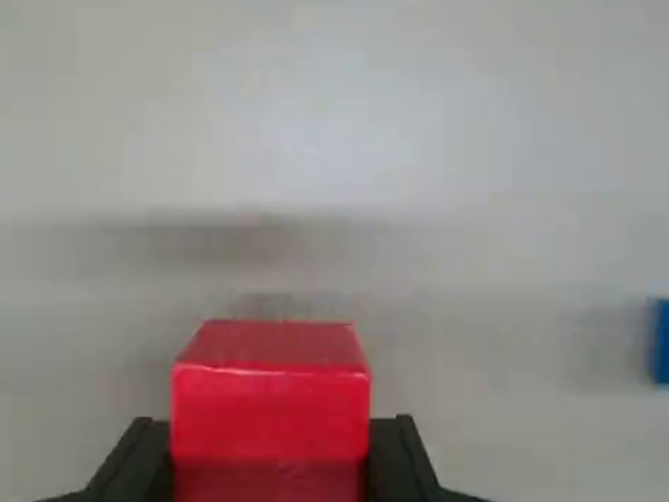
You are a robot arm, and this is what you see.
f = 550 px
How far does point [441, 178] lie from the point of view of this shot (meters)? The depth is 0.309 m.
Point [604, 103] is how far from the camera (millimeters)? 312 mm, roughly.
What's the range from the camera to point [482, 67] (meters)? It's roughly 0.304 m from the lens.
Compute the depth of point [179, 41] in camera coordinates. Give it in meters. Roughly 0.287 m from the viewpoint.
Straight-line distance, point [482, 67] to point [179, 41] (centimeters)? That's roughly 16.3 cm.
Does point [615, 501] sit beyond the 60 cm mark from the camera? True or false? False.
